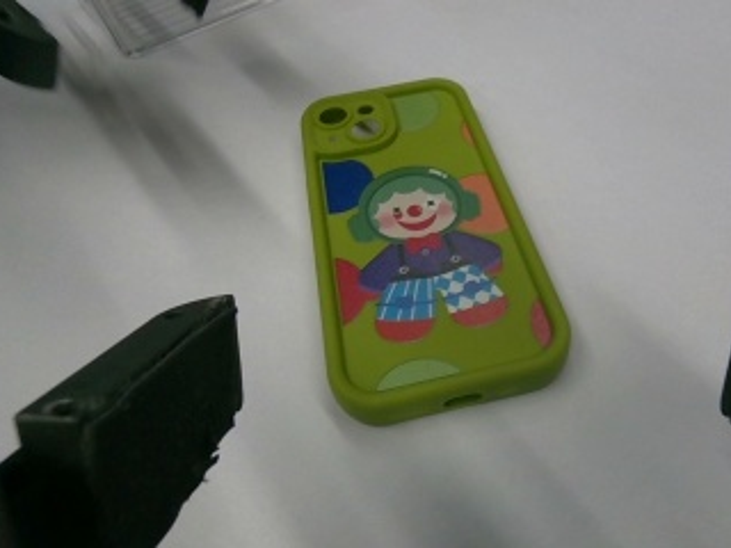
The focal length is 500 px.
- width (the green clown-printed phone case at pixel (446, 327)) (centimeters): 7.4
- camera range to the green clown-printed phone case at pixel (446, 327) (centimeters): 15.7
